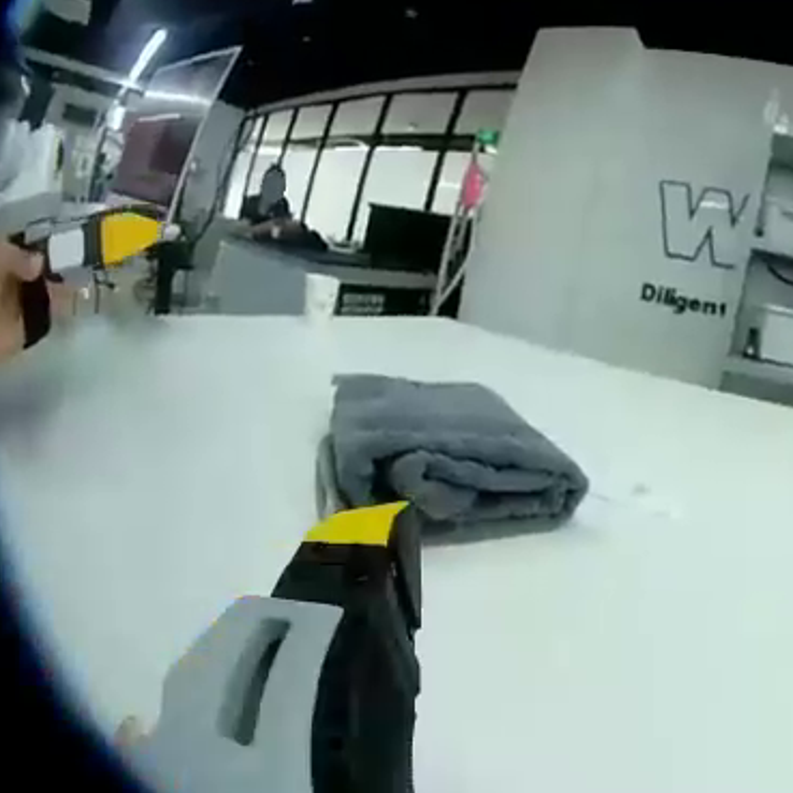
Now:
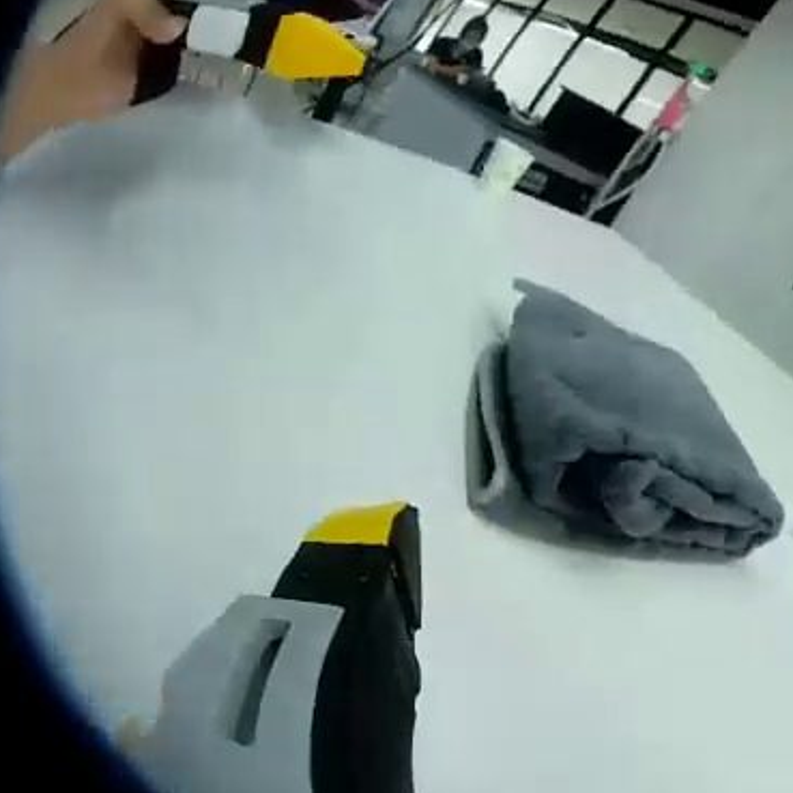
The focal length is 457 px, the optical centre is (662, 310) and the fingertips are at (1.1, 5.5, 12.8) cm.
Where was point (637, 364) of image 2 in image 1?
[429, 398]
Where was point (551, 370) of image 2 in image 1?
[353, 424]
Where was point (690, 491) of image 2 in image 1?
[468, 467]
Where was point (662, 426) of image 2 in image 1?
[441, 429]
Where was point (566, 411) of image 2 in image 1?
[356, 440]
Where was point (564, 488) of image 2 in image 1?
[377, 498]
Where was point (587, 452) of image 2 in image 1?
[374, 462]
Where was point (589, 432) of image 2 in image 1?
[373, 448]
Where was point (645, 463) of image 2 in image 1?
[415, 453]
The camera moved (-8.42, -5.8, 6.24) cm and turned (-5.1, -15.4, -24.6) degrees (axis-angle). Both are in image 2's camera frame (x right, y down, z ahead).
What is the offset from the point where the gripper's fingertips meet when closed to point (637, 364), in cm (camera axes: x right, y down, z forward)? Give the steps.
In image 1: (429, 398)
Lens distortion: noticeable, but triangulation still works here
Corrected for the turn = (429, 398) rotated by (5.1, 15.4, 24.6) degrees = (560, 281)
Parallax in y = 281 - 364 = -83 px
Pixels from centre = 281 - 310 = -29 px
Depth = (focal length * move down - pixels from centre * move ahead) / parallax = (457 * (-5.8) - (-29) * 6.24) / (-83) = (-2650.6 - (-180.96)) / (-83) = -2469.64 / (-83) = 29.8 cm
Right of the camera = (x - centre x) * depth / focal length = (637 - 662) * 29.8 / 457 = -1.6 cm
Down from the camera = (y - centre y) * depth / focal length = (364 - 310) * 29.8 / 457 = 3.5 cm
Offset = (right, down, depth) - fingertips = (-1.6, 3.5, 29.8) - (1.1, 5.5, 12.8) = (-2.7, -2.0, 17.0) cm
Between the fingers? no
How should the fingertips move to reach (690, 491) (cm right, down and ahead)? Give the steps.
In image 1: (468, 467)
Lens distortion: noticeable, but triangulation still works here
Corrected for the turn = (468, 467) rotated by (5.1, 15.4, 24.6) degrees = (566, 352)
Parallax in y = 352 - 491 = -139 px
Pixels from centre = 352 - 310 = 42 px
Depth = (focal length * move down - pixels from centre * move ahead) / parallax = (457 * (-5.8) - 42 * 6.24) / (-139) = (-2650.6 - 262.08) / (-139) = -2912.68 / (-139) = 21.0 cm
Right of the camera: about 1.4 cm
Down from the camera: about 8.7 cm
Offset = (right, down, depth) - fingertips = (1.4, 8.7, 21.0) - (1.1, 5.5, 12.8) = (0.3, 3.2, 8.2) cm
Between the fingers? no
